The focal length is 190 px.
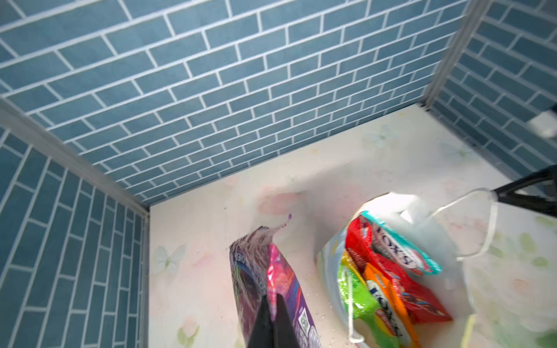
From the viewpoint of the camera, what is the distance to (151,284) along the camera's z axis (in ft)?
1.93

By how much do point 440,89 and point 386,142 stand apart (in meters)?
0.31

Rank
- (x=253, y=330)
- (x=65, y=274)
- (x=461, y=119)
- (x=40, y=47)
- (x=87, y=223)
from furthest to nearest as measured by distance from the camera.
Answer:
1. (x=461, y=119)
2. (x=87, y=223)
3. (x=65, y=274)
4. (x=40, y=47)
5. (x=253, y=330)

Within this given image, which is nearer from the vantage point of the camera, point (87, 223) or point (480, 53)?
point (87, 223)

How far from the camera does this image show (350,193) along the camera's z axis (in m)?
0.64

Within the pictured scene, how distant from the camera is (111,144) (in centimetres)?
54.4

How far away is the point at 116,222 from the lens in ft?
2.05

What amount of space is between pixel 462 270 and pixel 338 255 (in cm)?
16.4

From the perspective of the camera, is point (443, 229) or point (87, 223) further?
point (87, 223)

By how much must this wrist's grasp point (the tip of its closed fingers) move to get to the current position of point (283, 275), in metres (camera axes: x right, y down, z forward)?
(0.007, -0.009, 0.008)

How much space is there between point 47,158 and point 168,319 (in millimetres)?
486

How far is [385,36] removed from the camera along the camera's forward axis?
0.56 metres

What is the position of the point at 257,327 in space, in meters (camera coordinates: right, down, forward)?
(-0.005, 0.047, 0.072)

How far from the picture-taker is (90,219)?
53.5 cm

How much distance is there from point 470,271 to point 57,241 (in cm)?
97.4

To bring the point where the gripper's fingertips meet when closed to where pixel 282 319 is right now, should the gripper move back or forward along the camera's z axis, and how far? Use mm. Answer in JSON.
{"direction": "back", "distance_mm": 19}

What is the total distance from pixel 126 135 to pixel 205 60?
29.4 cm

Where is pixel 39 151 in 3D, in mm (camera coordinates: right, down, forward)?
(-546, -89, 461)

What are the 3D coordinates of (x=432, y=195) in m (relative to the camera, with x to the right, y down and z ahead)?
(0.489, 0.016, 0.590)

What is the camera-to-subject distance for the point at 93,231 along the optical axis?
532 millimetres

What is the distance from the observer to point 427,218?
1.041ft

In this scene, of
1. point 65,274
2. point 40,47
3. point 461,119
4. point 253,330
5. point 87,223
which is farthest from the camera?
point 461,119

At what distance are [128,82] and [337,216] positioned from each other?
24.99 inches

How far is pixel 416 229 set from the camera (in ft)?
1.12

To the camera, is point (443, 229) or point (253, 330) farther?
point (443, 229)

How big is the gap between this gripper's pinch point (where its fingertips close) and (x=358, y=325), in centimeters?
30.9

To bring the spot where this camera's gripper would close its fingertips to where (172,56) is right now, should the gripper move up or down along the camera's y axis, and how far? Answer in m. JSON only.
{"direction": "up", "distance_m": 0.330}
